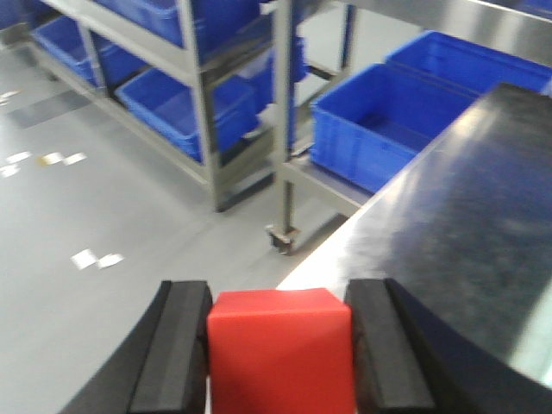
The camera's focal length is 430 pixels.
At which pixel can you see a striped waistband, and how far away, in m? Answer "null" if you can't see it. null
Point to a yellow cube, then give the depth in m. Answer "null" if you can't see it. null
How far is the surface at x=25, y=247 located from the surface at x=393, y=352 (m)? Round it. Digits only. 1.5
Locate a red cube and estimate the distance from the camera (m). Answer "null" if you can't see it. x=280, y=357, 0.1 meters
